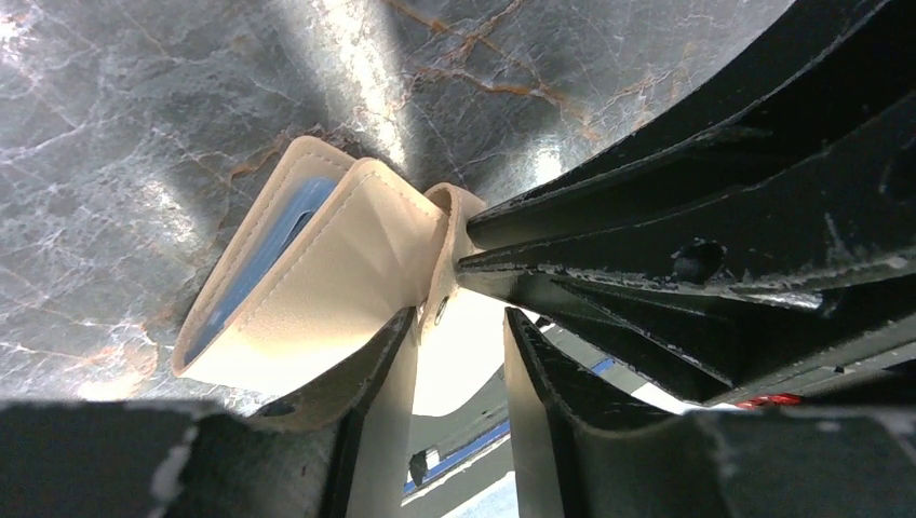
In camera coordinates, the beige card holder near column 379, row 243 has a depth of 127 mm.
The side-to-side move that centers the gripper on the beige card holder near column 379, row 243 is 21 mm left.
